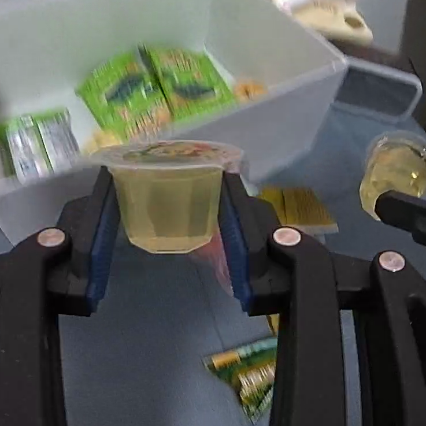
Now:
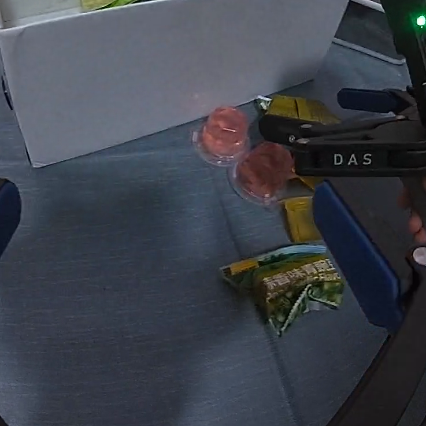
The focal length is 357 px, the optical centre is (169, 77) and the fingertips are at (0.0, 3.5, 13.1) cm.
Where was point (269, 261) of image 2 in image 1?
[248, 356]
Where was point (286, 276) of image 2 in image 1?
[259, 374]
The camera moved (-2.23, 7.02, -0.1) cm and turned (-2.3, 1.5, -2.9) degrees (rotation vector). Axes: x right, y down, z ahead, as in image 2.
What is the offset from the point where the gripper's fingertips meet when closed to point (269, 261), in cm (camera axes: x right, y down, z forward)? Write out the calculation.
Same point in image 1: (248, 356)
Lens distortion: too large to triangulate
Estimated depth ≈ 19.5 cm
Right of the camera ≈ 6.3 cm
Down from the camera ≈ 11.5 cm
Offset = (right, down, depth) − fingertips = (6.3, 11.5, 19.5) − (0.0, 3.5, 13.1) = (6.3, 8.0, 6.4) cm
Between the fingers? no
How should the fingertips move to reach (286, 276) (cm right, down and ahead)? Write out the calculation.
Same point in image 1: (259, 374)
Lens distortion: too large to triangulate
Estimated depth ≈ 16.8 cm
Right of the camera ≈ 6.5 cm
Down from the camera ≈ 11.0 cm
Offset = (right, down, depth) − fingertips = (6.5, 11.0, 16.8) − (0.0, 3.5, 13.1) = (6.5, 7.5, 3.7) cm
Between the fingers? no
